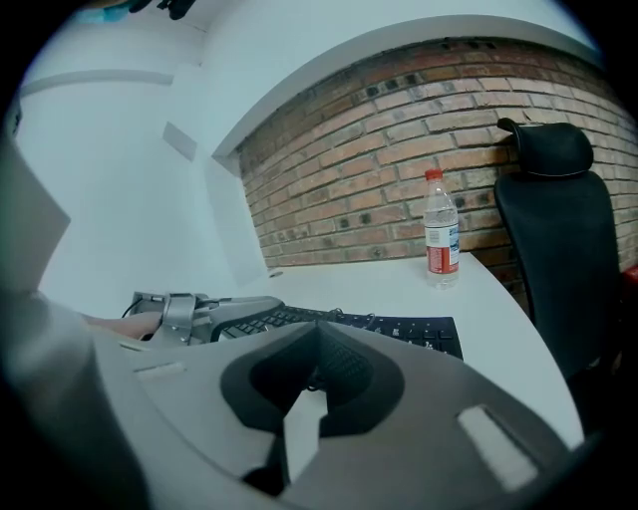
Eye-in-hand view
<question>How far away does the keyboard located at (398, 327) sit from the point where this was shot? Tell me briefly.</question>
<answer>17.4 cm from the camera.</answer>
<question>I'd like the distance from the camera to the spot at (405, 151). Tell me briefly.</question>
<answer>37.8 cm or so.</answer>
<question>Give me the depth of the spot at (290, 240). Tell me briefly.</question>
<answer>Maybe 69.9 cm.</answer>
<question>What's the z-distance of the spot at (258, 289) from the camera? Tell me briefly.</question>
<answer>Approximately 55.5 cm.</answer>
